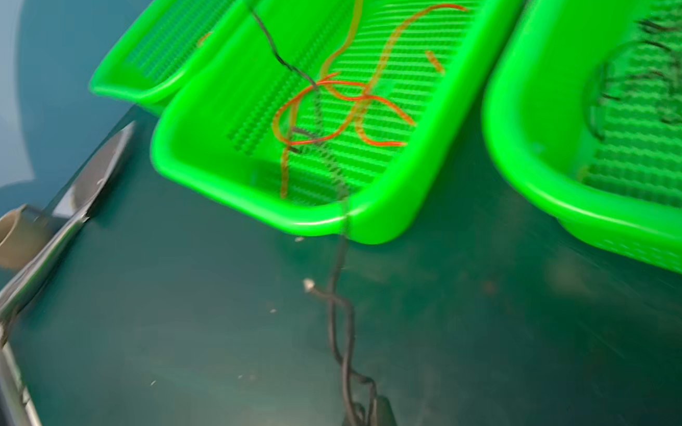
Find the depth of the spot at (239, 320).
12 inches
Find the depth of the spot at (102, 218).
20 inches
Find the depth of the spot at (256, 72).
16 inches
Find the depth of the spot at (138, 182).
20 inches
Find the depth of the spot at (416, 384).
9 inches
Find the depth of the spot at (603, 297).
8 inches
